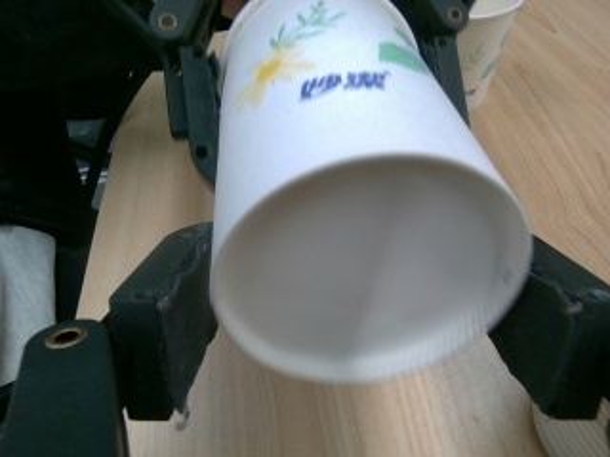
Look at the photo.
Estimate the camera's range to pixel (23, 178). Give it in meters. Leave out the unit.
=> 0.341
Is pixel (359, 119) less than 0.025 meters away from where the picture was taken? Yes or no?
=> No.
